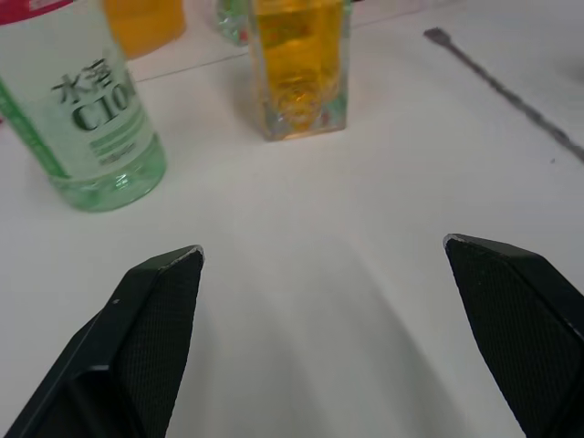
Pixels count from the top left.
<question>How far into the scene is the spot at (x=318, y=156), counting from the camera? Measure in inches.</question>
<answer>Approximately 8.5 inches.</answer>
<question>From the camera, how far is the spot at (x=230, y=88)? Measure in inches.</question>
<answer>Approximately 11.1 inches.</answer>
<question>Tell me the distance from the viewpoint to the spot at (x=213, y=124). Measure in inches.</question>
<answer>Approximately 9.9 inches.</answer>
<question>Tell me the distance from the viewpoint to the spot at (x=507, y=271). Measure in inches.</question>
<answer>Approximately 2.9 inches.</answer>
